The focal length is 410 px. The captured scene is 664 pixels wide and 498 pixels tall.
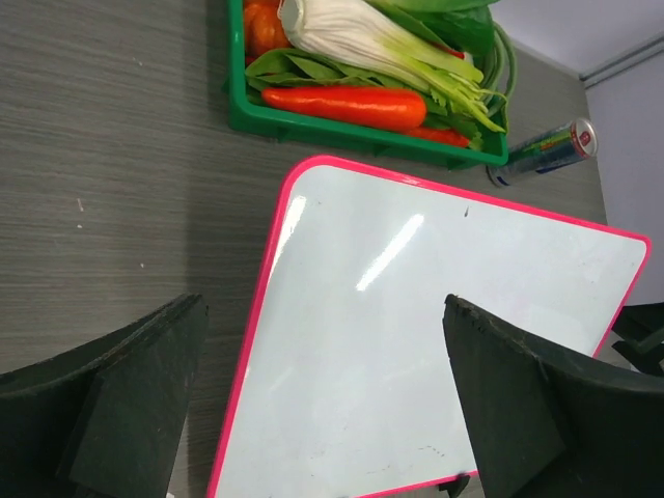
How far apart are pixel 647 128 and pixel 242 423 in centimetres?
87.4

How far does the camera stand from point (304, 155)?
44.4cm

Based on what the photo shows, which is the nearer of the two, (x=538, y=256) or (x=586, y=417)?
(x=586, y=417)

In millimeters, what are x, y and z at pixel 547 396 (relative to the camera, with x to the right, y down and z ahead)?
(42, 29, 79)

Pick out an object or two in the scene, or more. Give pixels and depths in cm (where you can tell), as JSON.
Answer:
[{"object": "whiteboard", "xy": [436, 311]}, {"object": "tray", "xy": [311, 125], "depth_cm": 38.1}]

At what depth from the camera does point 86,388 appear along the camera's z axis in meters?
0.075

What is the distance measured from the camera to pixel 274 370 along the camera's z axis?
0.910 feet

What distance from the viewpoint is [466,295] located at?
330mm

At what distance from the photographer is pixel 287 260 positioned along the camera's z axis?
24.9 centimetres

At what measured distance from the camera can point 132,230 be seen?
1.119ft

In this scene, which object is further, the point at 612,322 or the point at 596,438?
the point at 612,322

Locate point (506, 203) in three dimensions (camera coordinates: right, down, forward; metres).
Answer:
(0.133, -0.036, 0.312)

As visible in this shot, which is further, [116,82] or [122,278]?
[116,82]

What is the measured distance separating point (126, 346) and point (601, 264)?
1.427ft

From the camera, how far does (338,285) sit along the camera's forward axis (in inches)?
10.71

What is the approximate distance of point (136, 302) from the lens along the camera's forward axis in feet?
1.094

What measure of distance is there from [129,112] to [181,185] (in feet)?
0.250

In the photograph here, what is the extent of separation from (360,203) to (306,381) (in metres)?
0.134
